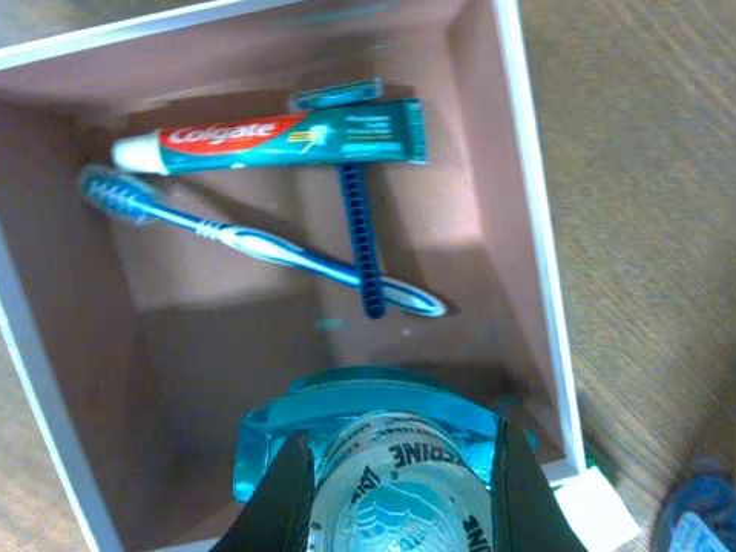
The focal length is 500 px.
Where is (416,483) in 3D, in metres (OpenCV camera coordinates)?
(0.007, 0.031, 0.074)

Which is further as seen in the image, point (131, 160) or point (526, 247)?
point (131, 160)

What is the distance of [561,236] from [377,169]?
0.345ft

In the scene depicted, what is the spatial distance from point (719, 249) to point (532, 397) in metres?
0.139

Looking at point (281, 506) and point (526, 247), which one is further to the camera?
point (526, 247)

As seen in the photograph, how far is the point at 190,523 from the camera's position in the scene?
0.725 feet

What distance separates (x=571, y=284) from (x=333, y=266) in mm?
130

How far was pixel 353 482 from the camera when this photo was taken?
7.5 cm

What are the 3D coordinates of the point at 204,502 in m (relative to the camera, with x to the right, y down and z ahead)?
(-0.077, 0.107, 0.235)

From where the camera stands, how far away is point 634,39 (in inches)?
9.80

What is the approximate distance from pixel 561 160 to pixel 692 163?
0.071 meters

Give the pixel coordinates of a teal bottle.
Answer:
(391, 439)

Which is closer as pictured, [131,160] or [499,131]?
[499,131]

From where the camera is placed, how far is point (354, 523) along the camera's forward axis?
73mm

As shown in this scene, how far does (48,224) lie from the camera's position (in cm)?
20.6

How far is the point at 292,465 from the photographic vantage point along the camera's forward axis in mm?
74

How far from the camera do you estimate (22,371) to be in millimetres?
171

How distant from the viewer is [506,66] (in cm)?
16.9
